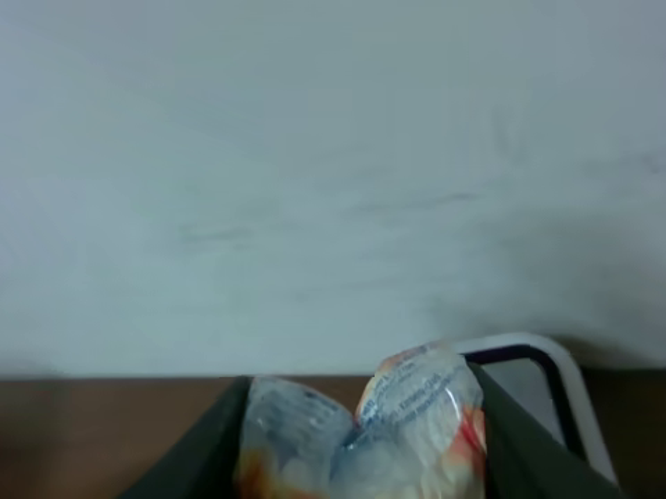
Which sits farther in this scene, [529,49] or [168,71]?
[168,71]

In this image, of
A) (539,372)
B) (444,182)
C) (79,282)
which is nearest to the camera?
(539,372)

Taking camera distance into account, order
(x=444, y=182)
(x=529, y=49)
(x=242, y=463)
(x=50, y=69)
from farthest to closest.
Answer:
(x=50, y=69)
(x=444, y=182)
(x=529, y=49)
(x=242, y=463)

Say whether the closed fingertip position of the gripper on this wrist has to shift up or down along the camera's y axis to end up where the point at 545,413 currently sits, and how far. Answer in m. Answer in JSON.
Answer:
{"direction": "down", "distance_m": 0.033}

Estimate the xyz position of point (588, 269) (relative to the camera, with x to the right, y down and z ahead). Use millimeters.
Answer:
(130, 10, 223)

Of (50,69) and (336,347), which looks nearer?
(50,69)

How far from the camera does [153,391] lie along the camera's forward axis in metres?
0.414

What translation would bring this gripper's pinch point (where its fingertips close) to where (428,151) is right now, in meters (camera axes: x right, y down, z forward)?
(0.041, -0.080, 0.111)

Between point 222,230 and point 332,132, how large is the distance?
10.3 cm

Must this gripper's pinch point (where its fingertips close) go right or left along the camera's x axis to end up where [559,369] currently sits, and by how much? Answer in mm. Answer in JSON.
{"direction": "right", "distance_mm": 95}

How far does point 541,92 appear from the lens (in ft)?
0.573

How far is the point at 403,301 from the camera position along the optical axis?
276 mm

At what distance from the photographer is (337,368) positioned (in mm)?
340

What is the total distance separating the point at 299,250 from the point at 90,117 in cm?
13.6

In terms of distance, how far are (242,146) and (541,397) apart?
18.3 centimetres

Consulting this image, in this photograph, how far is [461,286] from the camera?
25.4 cm

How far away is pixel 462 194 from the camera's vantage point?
8.50 inches

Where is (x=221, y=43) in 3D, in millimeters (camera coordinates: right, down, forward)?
(-49, -91, 199)

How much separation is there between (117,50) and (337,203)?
129 mm

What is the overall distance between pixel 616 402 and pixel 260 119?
9.91 inches

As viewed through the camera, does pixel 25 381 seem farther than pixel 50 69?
Yes

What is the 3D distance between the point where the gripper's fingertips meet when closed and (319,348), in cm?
24.0

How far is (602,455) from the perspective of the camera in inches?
6.56

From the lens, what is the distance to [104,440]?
0.387 meters

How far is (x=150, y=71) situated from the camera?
219 millimetres

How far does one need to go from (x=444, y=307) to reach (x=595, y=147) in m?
0.123

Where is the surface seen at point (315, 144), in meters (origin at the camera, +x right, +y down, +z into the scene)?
(-0.008, -0.051, 0.220)
